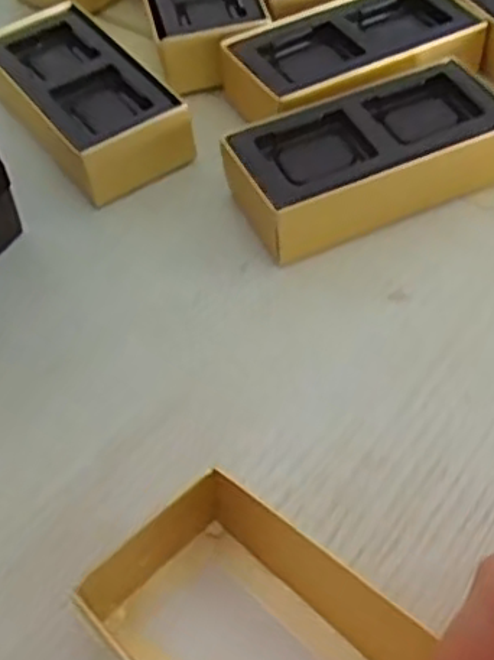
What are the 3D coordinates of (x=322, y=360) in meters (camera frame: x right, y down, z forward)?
(0.029, 0.012, 0.306)

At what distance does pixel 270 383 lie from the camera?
30.0 centimetres

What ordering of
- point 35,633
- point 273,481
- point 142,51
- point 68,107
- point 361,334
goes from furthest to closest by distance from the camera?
point 142,51
point 68,107
point 361,334
point 273,481
point 35,633

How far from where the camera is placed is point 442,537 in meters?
0.26

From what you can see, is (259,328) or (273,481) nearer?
(273,481)

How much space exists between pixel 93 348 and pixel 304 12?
0.20 metres

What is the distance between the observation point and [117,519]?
0.27 metres

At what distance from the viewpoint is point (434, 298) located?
0.32m

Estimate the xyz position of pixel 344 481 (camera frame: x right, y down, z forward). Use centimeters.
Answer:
(3.3, 5.2, 27.6)

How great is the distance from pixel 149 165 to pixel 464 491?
197 millimetres

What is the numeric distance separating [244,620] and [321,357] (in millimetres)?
104

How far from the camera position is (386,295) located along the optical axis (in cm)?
32.3

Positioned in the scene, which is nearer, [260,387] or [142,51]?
[260,387]

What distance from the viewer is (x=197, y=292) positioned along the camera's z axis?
1.087 ft

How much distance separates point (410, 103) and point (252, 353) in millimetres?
135

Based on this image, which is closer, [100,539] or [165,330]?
[100,539]

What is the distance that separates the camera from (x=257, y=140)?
1.126 feet

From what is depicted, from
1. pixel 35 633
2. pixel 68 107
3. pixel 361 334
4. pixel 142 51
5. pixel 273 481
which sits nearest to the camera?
pixel 35 633

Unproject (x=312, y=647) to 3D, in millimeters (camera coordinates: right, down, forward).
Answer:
(19, 94, 237)

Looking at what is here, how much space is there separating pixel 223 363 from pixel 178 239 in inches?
2.84

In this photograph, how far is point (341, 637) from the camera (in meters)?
0.24

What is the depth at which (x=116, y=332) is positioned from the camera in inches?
12.78

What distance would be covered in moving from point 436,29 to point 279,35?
0.08 meters
